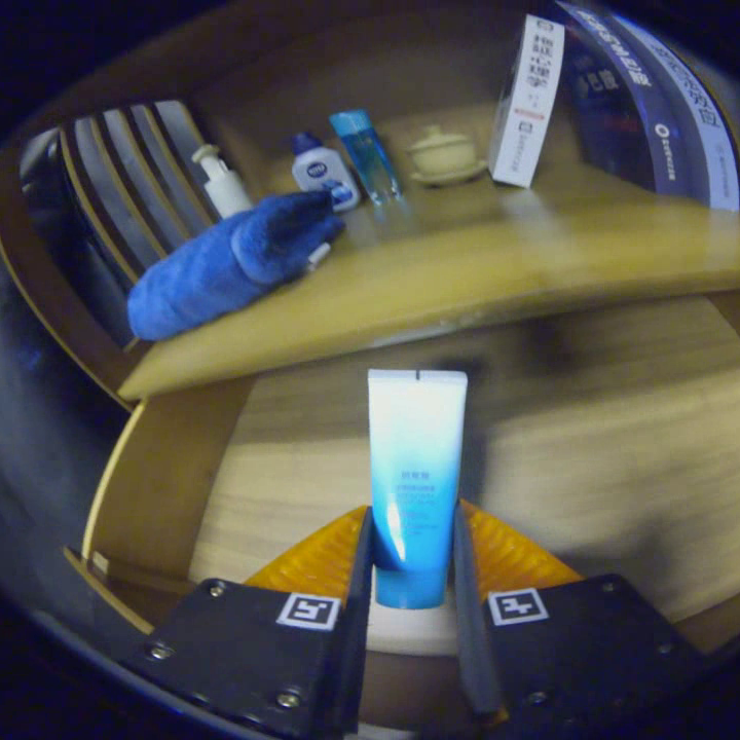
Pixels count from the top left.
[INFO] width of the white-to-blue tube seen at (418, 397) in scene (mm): 33
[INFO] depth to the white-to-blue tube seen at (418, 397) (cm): 12.2
